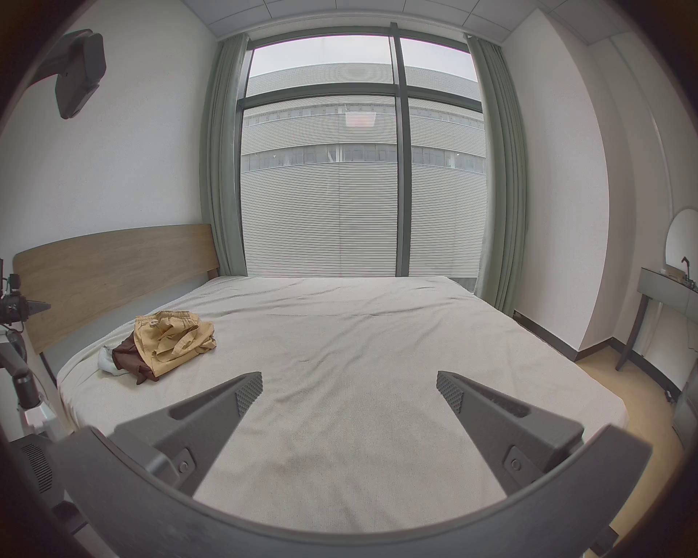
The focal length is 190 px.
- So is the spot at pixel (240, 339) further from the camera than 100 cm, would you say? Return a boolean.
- False
